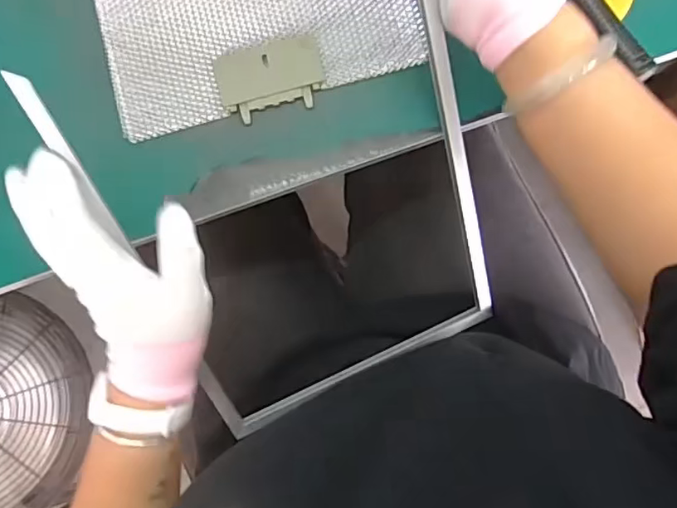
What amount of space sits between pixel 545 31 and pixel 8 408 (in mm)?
1015

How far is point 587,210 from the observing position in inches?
14.62

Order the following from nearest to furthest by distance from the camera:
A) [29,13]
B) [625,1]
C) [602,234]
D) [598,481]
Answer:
[598,481], [602,234], [625,1], [29,13]

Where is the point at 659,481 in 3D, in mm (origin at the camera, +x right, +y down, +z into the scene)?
(138, 98, 251)

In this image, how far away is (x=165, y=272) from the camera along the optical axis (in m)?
0.351

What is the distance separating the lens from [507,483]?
0.888 feet

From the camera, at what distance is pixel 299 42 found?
17.41 inches

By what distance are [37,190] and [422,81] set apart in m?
0.287

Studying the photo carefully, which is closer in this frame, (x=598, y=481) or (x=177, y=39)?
(x=598, y=481)

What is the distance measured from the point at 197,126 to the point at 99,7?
0.127m

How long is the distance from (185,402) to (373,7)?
1.090 ft

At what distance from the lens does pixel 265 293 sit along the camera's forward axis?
56.7 cm

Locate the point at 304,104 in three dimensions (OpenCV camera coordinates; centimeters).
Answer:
(-2.8, -12.2, 44.6)

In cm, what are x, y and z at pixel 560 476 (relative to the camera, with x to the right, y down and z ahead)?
(10.1, 10.1, 26.4)

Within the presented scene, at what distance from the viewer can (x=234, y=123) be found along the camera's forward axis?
44.9 centimetres

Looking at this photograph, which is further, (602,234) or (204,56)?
(204,56)

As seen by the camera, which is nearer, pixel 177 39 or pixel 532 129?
pixel 532 129

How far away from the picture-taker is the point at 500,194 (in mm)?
569

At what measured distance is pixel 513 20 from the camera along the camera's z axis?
1.110 feet

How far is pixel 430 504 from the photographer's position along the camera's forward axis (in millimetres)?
272

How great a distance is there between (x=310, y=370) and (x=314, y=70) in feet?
0.909

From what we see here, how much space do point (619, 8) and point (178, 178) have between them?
366 mm

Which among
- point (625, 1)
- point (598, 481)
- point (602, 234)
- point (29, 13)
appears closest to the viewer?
point (598, 481)
